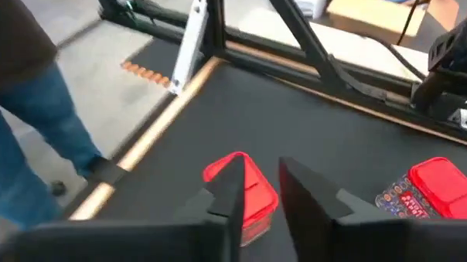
the lid at column 447, row 188 up/down offset (gripper frame) ... down 3.1 inches
the lid at column 447, row 188 lateral position vs fingertips ... right 7.1 inches
lens-to-lid at column 447, row 188 distance ... 8.9 inches
